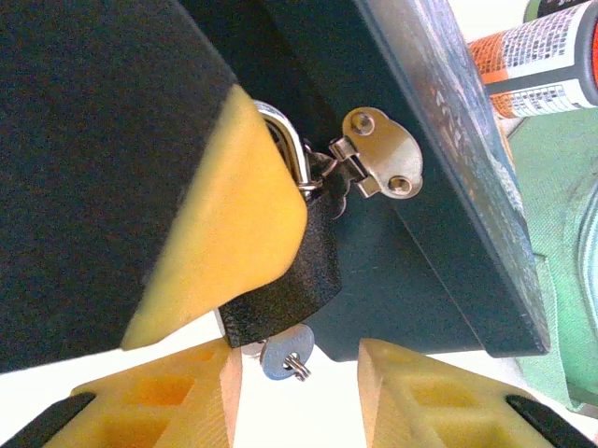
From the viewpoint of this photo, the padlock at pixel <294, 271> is eight centimetres away.
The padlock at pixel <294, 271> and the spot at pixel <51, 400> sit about fifteen centimetres from each other.
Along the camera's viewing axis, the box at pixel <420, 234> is nine centimetres out.
